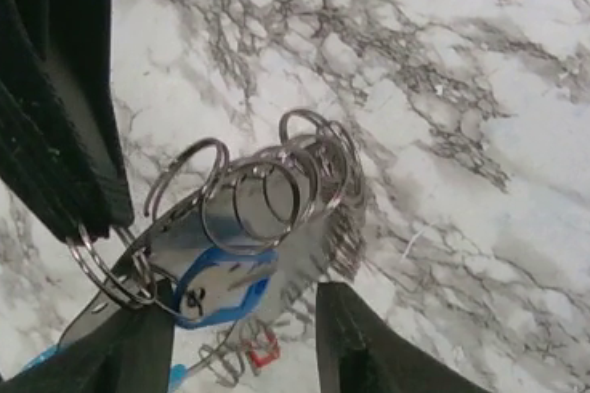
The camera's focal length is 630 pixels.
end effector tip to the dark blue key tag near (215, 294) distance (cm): 0.7
